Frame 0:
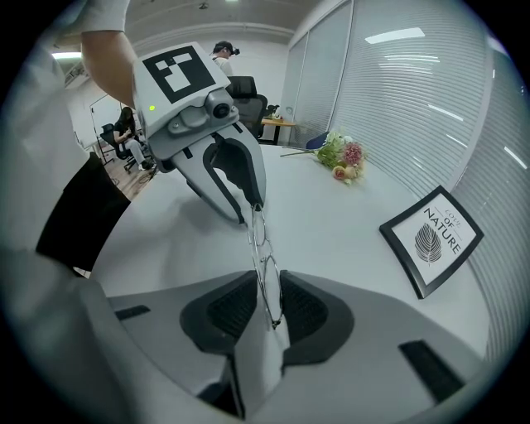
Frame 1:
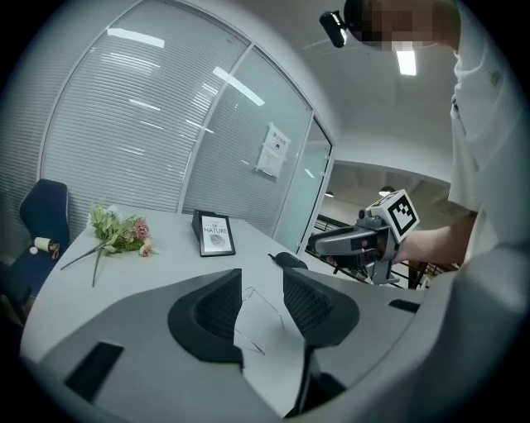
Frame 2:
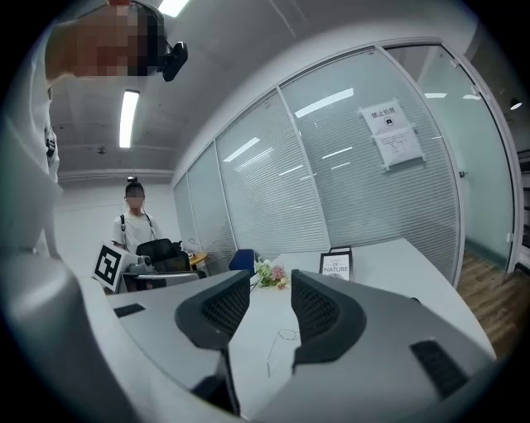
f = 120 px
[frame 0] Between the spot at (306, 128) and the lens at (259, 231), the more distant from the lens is the spot at (306, 128).
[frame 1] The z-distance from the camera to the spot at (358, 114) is 1861 mm.
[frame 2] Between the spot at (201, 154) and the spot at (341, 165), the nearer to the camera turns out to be the spot at (341, 165).
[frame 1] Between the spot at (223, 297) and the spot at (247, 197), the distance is 1111 mm.
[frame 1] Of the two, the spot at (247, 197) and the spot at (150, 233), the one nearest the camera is the spot at (150, 233).
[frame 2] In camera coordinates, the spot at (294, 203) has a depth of 1071 mm.
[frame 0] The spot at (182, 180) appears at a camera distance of 245 mm.
